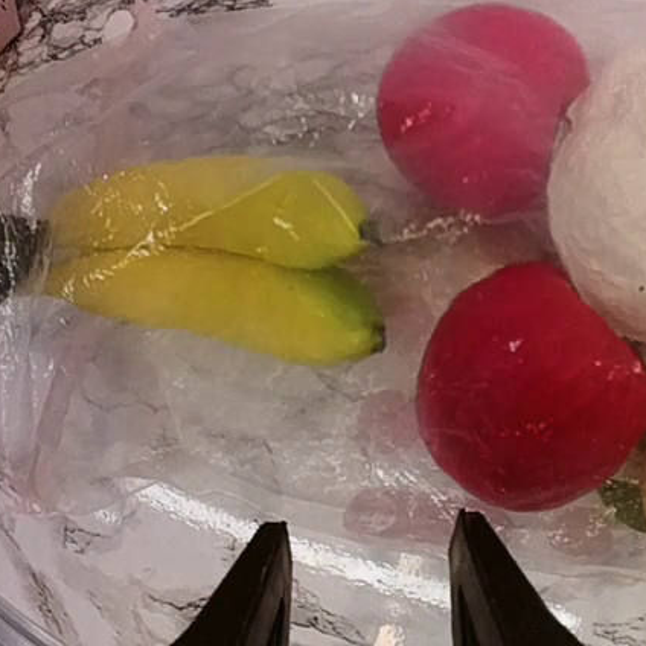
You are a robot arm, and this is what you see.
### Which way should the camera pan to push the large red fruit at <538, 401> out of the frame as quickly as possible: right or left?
Left.

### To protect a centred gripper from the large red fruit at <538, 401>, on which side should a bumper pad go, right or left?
Right.

